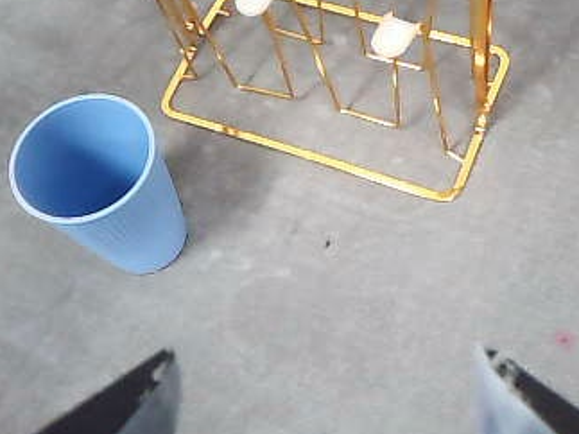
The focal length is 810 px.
TCP to the rack at <309, 155> along tool axis: 430mm
the rack at <309, 155> left or right of hand: Left
